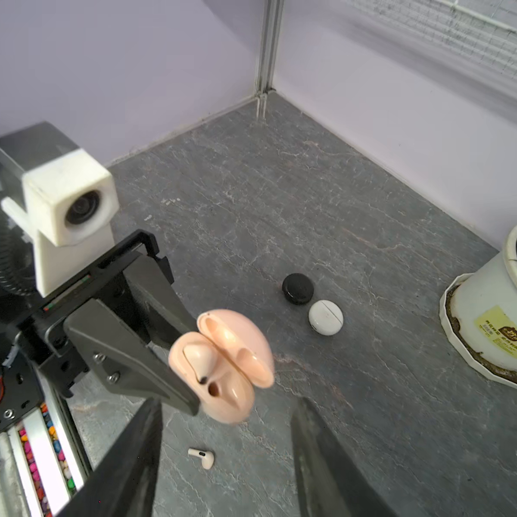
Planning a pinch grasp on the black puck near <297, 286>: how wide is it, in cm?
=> 5.1 cm
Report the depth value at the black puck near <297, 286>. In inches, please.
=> 18.3 in
